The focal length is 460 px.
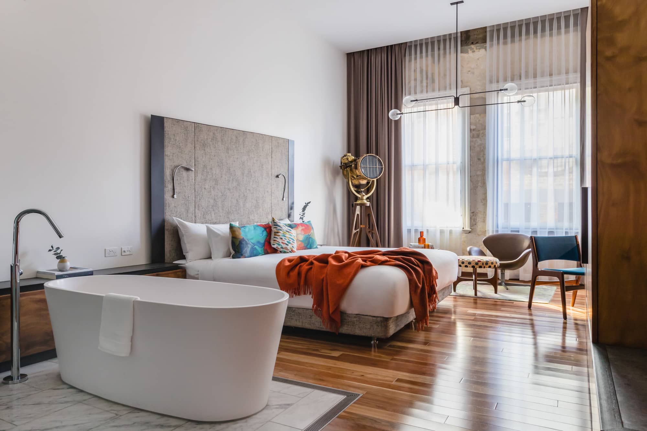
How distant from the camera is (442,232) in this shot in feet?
21.5

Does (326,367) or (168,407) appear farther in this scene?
(326,367)

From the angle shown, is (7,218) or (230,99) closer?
(7,218)

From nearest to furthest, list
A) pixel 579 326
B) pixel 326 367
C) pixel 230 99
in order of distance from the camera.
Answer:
pixel 326 367 → pixel 579 326 → pixel 230 99

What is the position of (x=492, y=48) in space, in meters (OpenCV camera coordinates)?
(2.28, -2.24, 6.16)

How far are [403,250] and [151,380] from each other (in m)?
2.35

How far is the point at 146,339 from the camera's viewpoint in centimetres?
216

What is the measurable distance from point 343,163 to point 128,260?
142 inches

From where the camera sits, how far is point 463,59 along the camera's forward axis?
6387 millimetres

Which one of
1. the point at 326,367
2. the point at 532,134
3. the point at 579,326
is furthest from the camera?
the point at 532,134

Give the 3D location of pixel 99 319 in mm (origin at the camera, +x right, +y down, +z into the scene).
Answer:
(-1137, 527, 2322)

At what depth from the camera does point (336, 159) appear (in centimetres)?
688

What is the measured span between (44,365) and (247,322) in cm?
169

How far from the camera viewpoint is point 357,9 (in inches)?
218

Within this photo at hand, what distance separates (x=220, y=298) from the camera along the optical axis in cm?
273

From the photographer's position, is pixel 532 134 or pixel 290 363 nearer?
pixel 290 363

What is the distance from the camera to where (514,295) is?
5223 millimetres

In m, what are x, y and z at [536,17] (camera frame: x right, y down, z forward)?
(2.74, -2.55, 5.89)

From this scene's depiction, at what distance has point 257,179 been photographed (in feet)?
16.6

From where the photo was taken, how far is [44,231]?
10.4ft

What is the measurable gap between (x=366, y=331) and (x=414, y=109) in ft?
14.4

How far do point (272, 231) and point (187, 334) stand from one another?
7.88 ft

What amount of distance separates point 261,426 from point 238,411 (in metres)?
0.14
